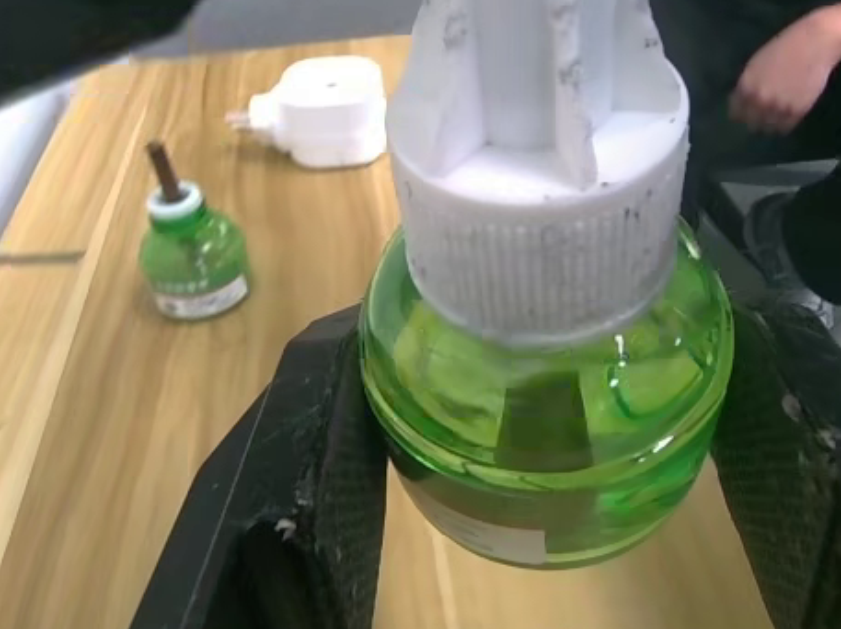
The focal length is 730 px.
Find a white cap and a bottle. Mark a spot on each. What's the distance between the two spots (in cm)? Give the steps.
White cap: at (538, 114), depth ≈ 5.6 cm
Bottle: at (194, 260), depth ≈ 30.3 cm
Difference across the image ≈ 12.4 cm
Depth difference = 30.3 - 5.6 = 24.7 cm
Straight-line distance = √(difference across the image² + depth difference²) = √(12.4² + 24.7²) = 27.6 cm
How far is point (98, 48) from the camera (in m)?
0.067
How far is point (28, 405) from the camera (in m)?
0.278
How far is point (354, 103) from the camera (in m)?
0.382
